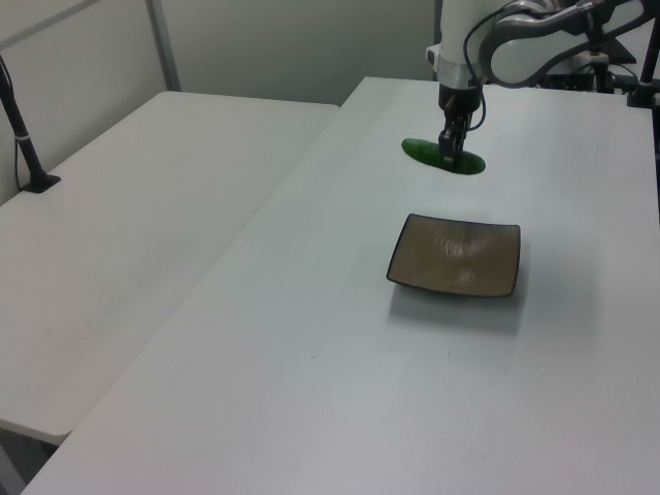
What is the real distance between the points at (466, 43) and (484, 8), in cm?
6.0
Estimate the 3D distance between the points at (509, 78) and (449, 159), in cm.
27.2
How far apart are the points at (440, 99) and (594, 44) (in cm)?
29.2
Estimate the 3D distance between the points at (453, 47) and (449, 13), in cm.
5.6
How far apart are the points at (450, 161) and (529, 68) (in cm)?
29.8
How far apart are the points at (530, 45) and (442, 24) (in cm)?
17.5
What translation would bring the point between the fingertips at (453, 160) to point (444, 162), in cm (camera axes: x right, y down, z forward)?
-2.2, 0.8, -3.0
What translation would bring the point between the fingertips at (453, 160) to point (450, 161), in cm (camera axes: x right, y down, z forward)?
-1.3, 0.7, -3.7
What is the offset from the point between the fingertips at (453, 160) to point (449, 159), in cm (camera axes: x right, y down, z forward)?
-1.5, 0.3, -3.9
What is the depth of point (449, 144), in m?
1.132
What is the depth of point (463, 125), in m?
1.142
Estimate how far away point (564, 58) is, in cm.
90.7
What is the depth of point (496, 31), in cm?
92.7
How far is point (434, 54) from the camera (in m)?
1.101
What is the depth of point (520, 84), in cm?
94.4
